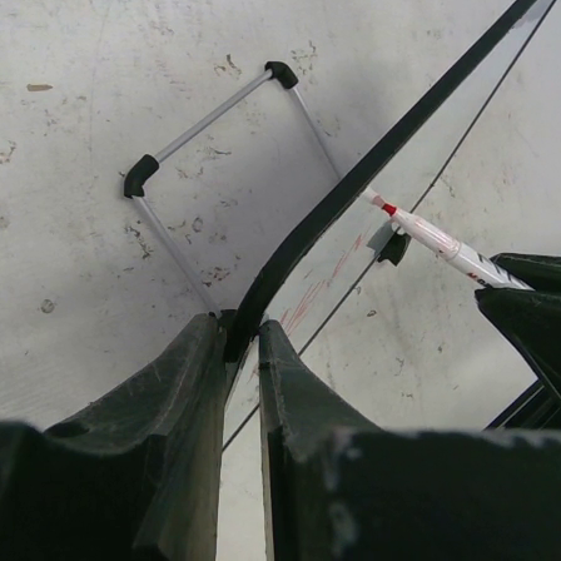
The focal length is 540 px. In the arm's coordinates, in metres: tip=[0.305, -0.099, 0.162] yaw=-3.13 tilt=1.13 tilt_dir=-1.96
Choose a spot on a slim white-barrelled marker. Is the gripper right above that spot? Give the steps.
Slim white-barrelled marker: at (450, 248)
Going straight down, the gripper lands at: (54, 324)
Offset right in the picture ≈ 0.099 m
Offset up in the picture ≈ 0.031 m
Picture right, in the arm's axes = (cos(yaw), sin(yaw)) = (cos(-3.13), sin(-3.13)) = (-1.000, -0.012)
Picture up, in the arm's axes = (-sin(yaw), cos(yaw)) = (0.012, -1.000)
Move = offset right · picture right + offset up · picture up = 0.099 · (-1.000, -0.012) + 0.031 · (0.012, -1.000) = (-0.099, -0.032) m
Goal = tip + move = (0.305, -0.099) + (-0.099, -0.032) = (0.206, -0.131) m
Distance to move = √((-0.099)² + (-0.032)²) = 0.104 m
Lined up (within 0.02 m)? 0.104 ≥ 0.02, so no
